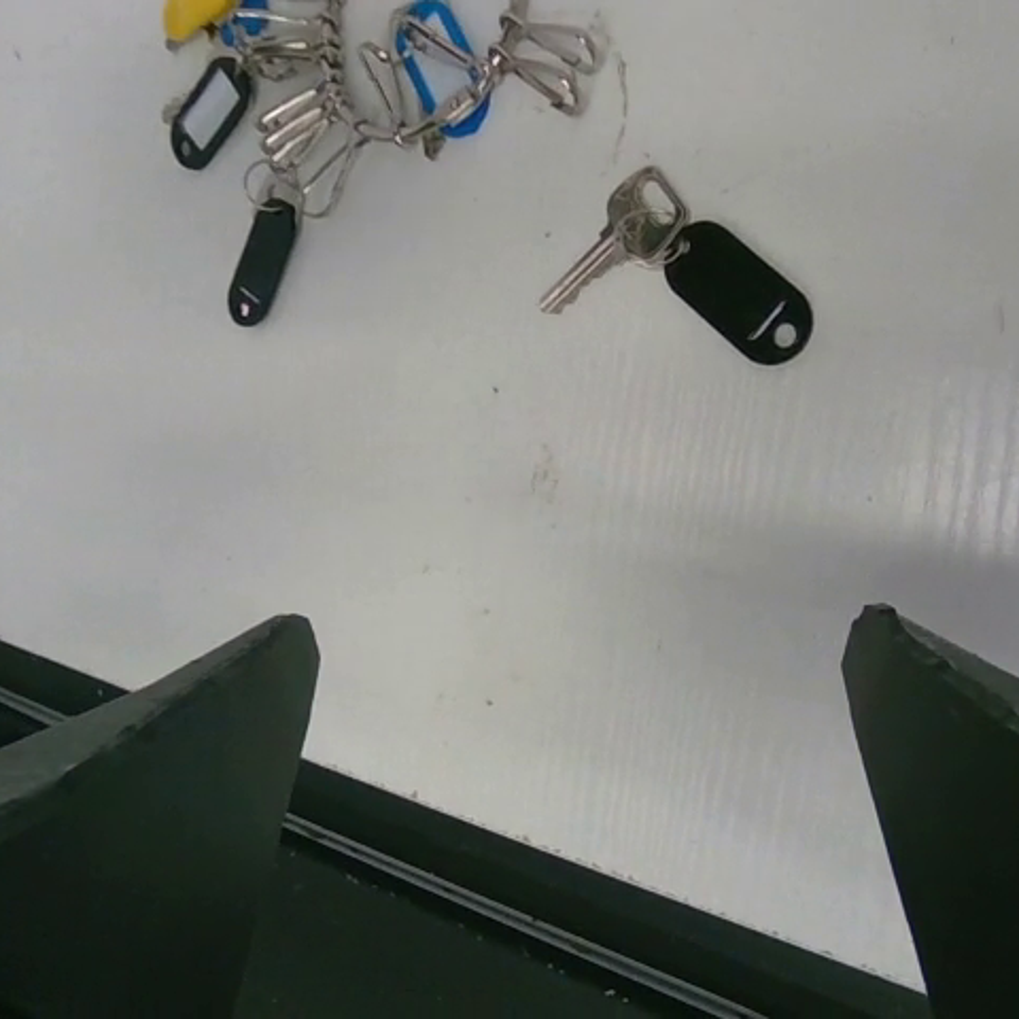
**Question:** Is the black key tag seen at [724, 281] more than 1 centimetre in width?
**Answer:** Yes.

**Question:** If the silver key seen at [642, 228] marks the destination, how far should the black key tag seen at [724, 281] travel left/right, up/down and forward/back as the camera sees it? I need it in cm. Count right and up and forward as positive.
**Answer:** [-2.1, +1.8, +1.3]

